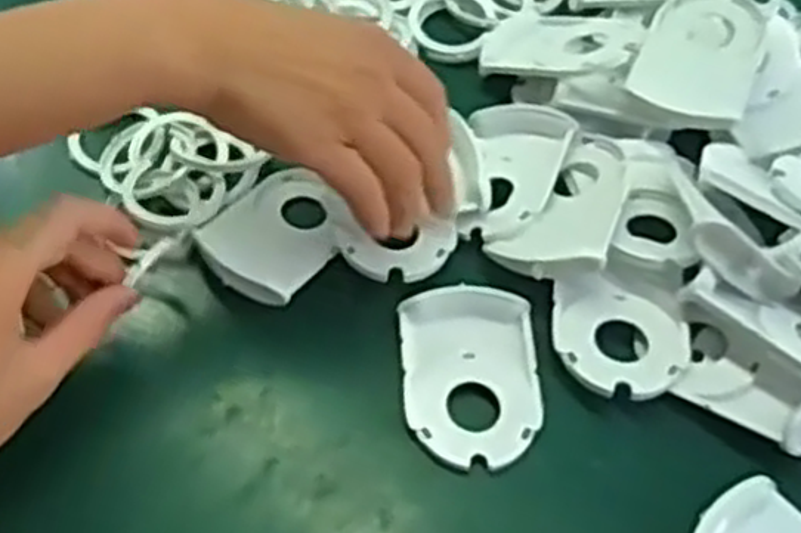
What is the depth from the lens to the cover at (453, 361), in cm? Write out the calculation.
Opposite edges: (466, 284), (466, 471)
True span parallel to the image plane: about 8.2 cm
Span in the image = 471 - 284 = 187 px
Focal length: about 1020 px
Distance from the camera = focal length * true span / span in the image = 1020 * 8.2 / 187 = 44.7 cm
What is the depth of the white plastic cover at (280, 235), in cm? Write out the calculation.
Opposite edges: (224, 284), (325, 184)
True span parallel to the image plane: about 7.0 cm
Span in the image = sqrt((325 - 224)^2 + (284 - 184)^2) = 142 px
Distance from the camera = focal length * true span / span in the image = 1020 * 7.0 / 142 = 50.3 cm
